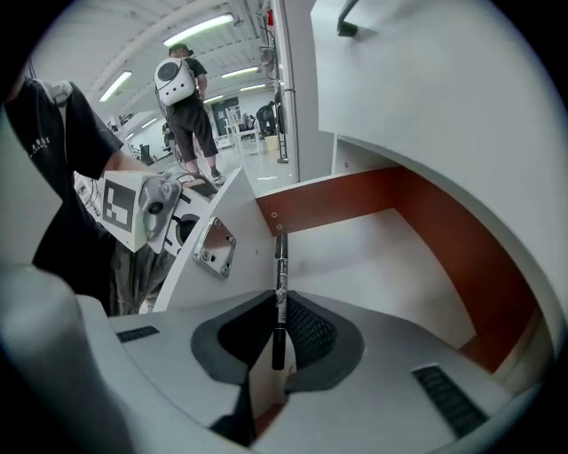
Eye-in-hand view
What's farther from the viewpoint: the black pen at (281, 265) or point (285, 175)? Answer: point (285, 175)
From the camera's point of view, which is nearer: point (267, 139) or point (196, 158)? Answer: point (196, 158)
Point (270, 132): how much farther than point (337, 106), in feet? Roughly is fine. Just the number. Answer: 13
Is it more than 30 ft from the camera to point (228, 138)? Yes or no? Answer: no
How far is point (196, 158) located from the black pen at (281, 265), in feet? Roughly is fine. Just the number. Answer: 5
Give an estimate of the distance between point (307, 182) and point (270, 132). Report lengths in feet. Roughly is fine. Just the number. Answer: 17
